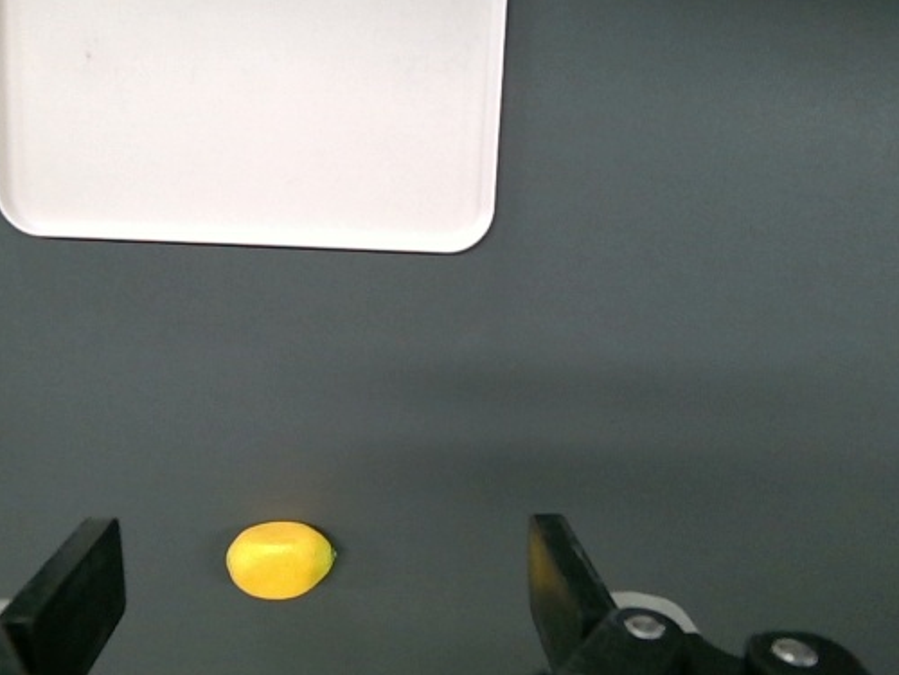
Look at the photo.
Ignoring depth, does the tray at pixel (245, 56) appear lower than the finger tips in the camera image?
no
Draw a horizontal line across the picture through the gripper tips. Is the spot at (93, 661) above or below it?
below
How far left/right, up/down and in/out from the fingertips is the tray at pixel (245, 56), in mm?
left 79 mm, up 168 mm, forward 384 mm
